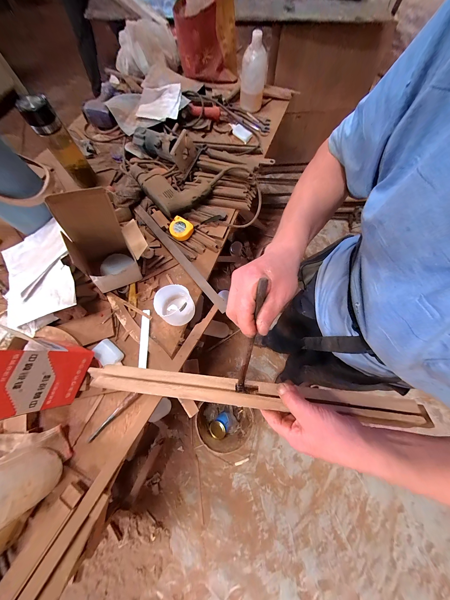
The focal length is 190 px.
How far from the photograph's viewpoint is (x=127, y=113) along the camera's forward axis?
0.707 metres

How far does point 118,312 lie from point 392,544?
159.7 centimetres

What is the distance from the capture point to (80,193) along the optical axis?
1.258ft

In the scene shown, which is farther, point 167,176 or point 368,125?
point 167,176

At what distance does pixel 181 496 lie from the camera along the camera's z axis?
3.176 ft

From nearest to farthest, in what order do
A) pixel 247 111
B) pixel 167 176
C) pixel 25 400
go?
pixel 25 400, pixel 167 176, pixel 247 111

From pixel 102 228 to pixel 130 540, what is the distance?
4.583ft

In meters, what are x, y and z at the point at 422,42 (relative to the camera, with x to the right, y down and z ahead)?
(0.182, -0.238, 0.177)

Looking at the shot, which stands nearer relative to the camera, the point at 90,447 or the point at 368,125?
the point at 368,125

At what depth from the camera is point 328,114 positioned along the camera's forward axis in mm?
1376

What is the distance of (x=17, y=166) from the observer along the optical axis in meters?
0.473

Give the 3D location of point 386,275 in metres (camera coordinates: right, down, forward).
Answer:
(0.198, -0.030, 0.235)

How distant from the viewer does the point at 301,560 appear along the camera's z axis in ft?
2.927

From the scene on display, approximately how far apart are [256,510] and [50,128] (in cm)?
168.5

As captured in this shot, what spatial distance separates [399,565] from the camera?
35.08 inches

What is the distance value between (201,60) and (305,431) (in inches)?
52.37

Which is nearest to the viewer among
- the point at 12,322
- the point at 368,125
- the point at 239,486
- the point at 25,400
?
the point at 368,125

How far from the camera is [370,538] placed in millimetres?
906

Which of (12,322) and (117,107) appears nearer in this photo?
(12,322)

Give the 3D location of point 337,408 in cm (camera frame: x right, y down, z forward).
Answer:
(15.6, 14.9, 26.5)

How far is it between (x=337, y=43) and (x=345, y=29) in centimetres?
7.6

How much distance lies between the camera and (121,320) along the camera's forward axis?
20.81 inches

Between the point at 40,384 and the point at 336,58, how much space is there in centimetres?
202.7
